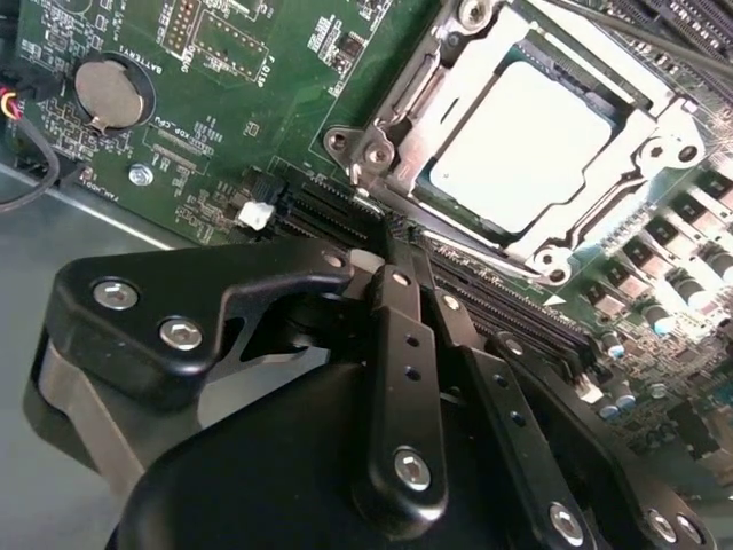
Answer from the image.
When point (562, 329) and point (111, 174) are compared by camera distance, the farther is point (562, 329).
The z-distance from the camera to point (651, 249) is 16 centimetres.
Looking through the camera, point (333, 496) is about 6 centimetres away.
